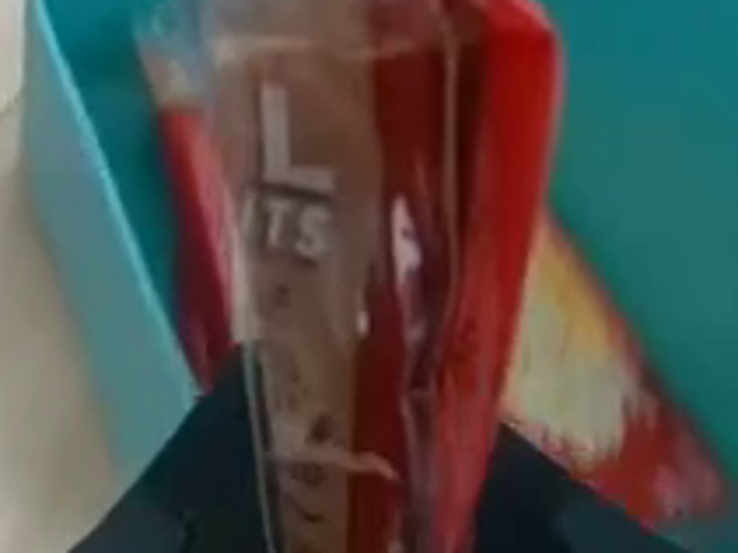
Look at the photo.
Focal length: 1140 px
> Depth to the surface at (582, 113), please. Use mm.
359 millimetres
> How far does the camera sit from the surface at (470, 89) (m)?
0.062 metres
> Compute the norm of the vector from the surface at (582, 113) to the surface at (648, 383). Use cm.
8.7 centimetres
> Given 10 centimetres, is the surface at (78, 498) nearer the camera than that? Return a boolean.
false
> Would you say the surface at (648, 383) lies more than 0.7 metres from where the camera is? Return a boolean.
false
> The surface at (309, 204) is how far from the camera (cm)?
6.4 centimetres
